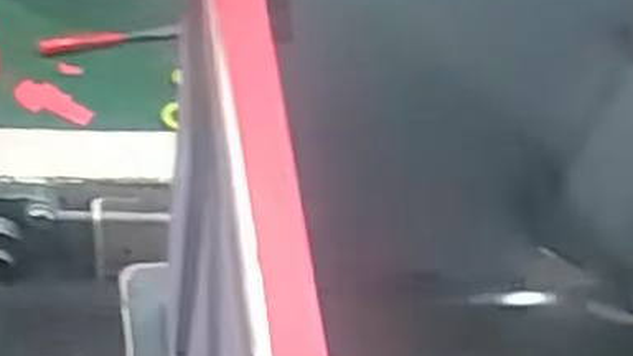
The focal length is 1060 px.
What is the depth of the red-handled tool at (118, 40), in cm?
78.9
